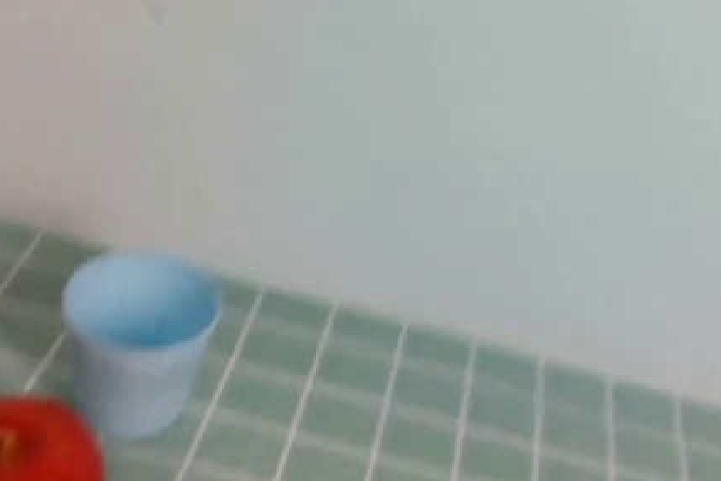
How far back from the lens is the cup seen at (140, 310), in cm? Depth: 58.0 cm.
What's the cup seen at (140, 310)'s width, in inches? About 2.6 in.
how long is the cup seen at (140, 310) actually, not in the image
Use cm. It measures roughly 9.8 cm.
